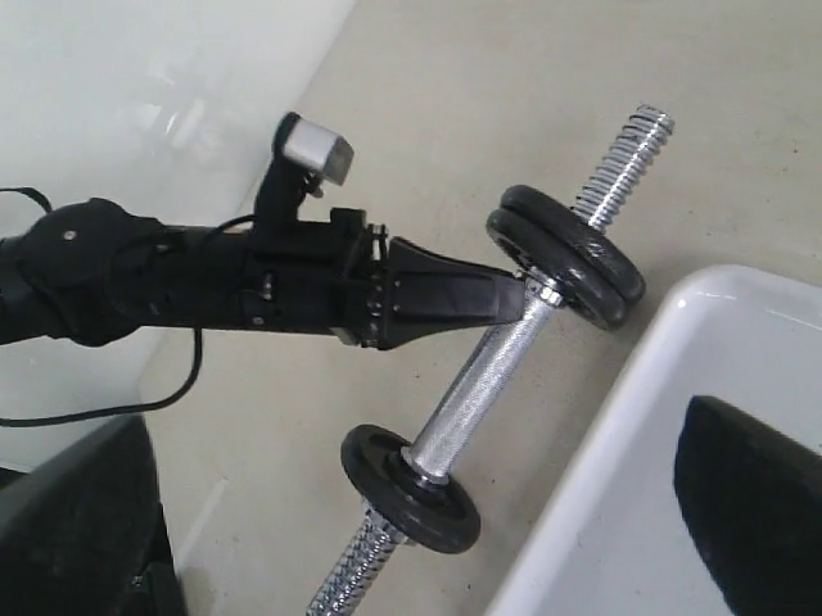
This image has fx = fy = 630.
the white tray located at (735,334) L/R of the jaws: right
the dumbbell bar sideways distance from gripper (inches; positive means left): -3.1
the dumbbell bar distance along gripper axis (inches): 6.8
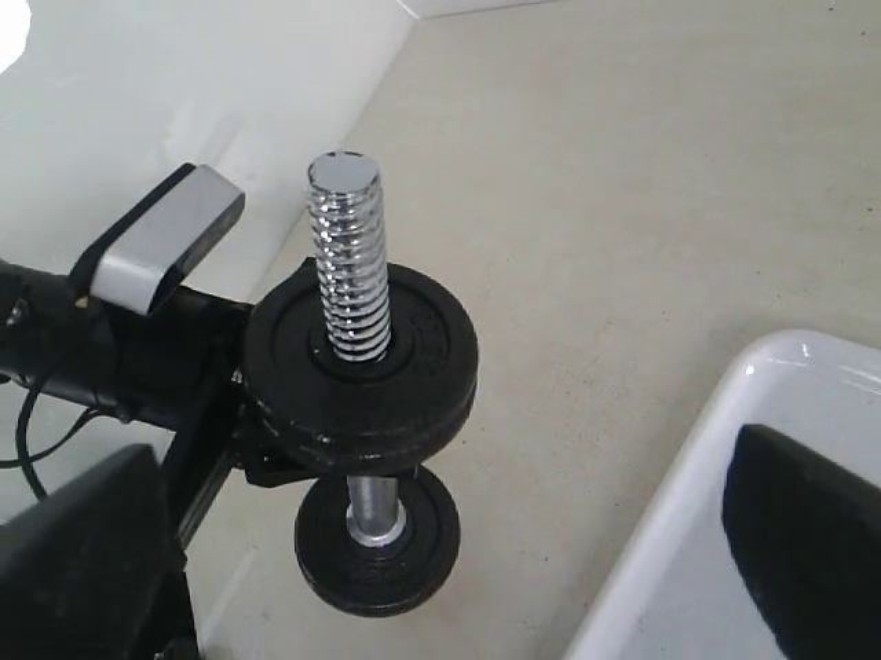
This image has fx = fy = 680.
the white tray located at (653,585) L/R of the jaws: right
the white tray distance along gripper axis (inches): 6.2
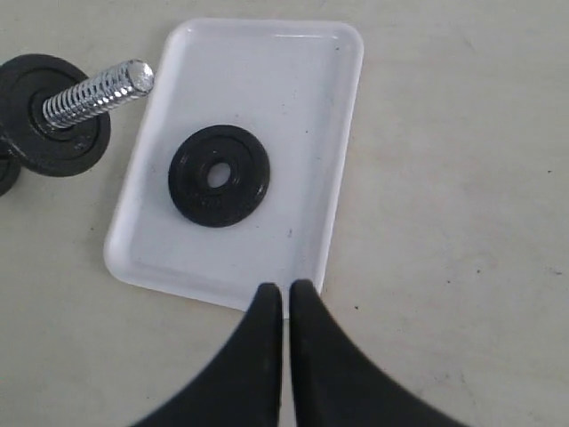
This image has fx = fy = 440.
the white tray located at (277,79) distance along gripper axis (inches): 12.5
